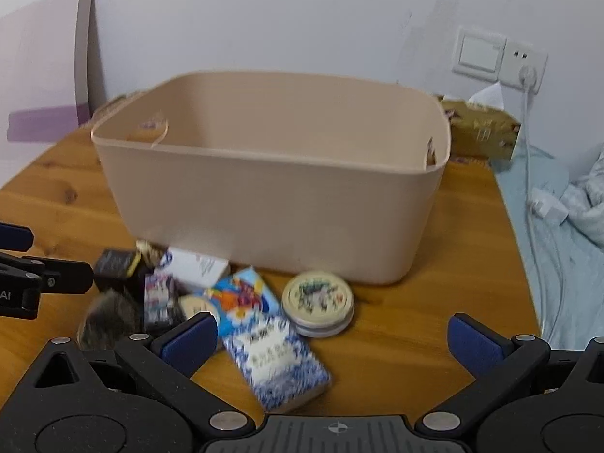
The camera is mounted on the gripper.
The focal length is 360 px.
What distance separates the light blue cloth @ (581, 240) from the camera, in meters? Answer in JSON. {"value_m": 0.478}
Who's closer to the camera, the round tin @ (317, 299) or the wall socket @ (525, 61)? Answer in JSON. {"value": "round tin"}
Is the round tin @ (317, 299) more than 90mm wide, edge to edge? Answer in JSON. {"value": false}
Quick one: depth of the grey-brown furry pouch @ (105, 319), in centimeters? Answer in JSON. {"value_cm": 21.7}
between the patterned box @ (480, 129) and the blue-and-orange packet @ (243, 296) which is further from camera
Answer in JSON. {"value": "patterned box"}
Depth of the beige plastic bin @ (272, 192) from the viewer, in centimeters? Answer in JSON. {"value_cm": 23.3}
